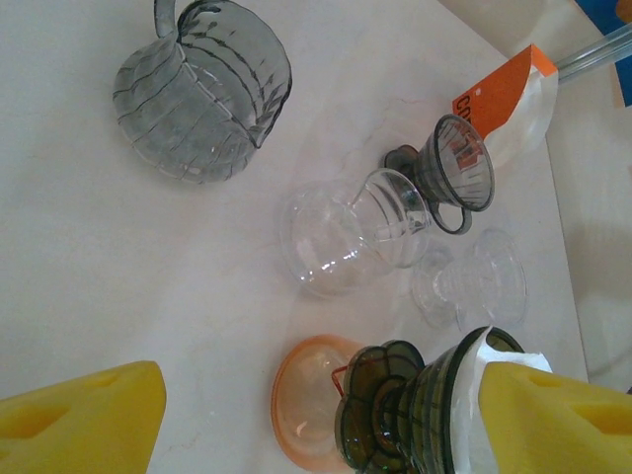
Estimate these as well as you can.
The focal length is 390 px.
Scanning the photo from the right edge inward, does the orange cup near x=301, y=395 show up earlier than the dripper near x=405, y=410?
no

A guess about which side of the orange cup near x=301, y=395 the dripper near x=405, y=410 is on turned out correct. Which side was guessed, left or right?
right

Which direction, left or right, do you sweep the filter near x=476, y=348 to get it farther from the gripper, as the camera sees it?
right

